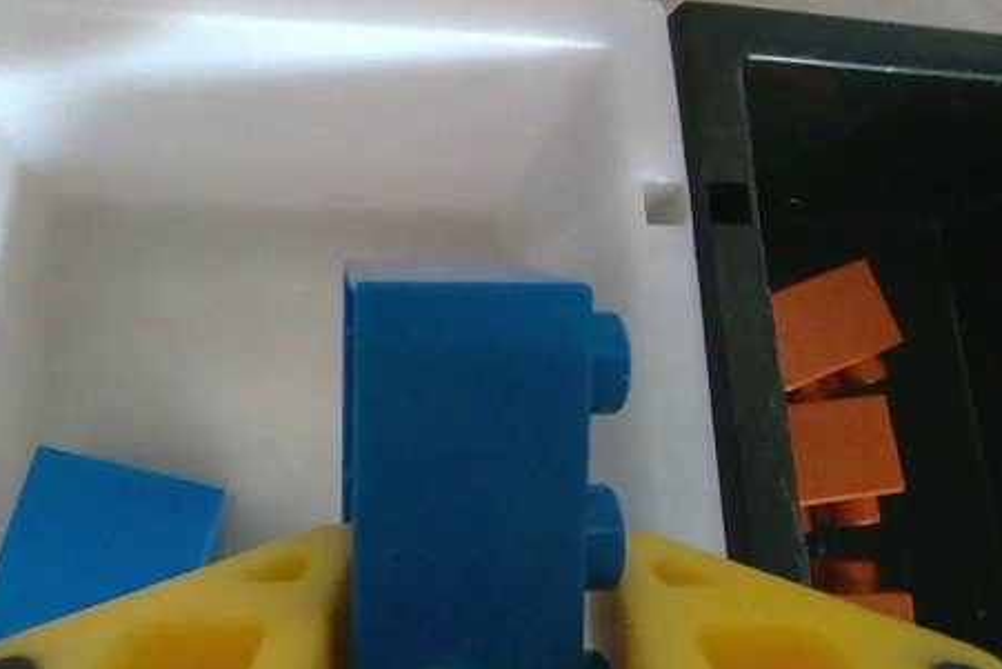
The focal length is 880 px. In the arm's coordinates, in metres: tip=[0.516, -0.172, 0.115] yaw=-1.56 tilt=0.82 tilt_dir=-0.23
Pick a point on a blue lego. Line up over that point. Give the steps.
Blue lego: pixel (467, 425)
Spot straight below the gripper: (481, 573)
Offset right in the picture ≈ -0.008 m
Offset up in the picture ≈ 0.011 m
Picture right, in the arm's axes = (cos(yaw), sin(yaw)) = (cos(-1.56), sin(-1.56)) = (0.011, -1.000)
Picture up, in the arm's axes = (-sin(yaw), cos(yaw)) = (1.000, 0.011)
Move = offset right × picture right + offset up × picture up = -0.008 × (0.011, -1.000) + 0.011 × (1.000, 0.011) = (0.011, 0.008) m
Goal = tip + move = (0.516, -0.172) + (0.011, 0.008) = (0.527, -0.164) m
Length of the move = √(0.011² + 0.008²) = 0.014 m
Lined up before the move (within 0.02 m)? 0.014 < 0.02, so yes
